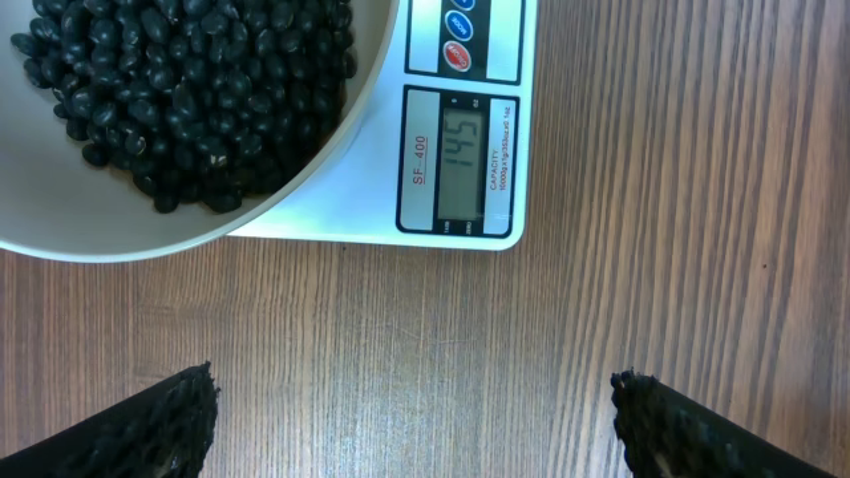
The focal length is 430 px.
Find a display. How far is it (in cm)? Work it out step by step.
Pixel: (458, 207)
Edge pixels: (459, 220), (461, 111)
Size in pixels = √((461 - 459)² + (220 - 111)²) = 109 px
Real size ≈ 5.1 cm
Depth = focal length · real size / size in pixels = 430 · 5.1 / 109 = 20.1 cm
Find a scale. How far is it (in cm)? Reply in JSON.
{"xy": [423, 187], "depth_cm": 19.9}
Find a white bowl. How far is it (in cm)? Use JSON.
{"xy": [77, 218], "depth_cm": 14.5}
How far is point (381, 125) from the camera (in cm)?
19.6
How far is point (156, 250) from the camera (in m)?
0.115
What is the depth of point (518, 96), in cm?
20.4
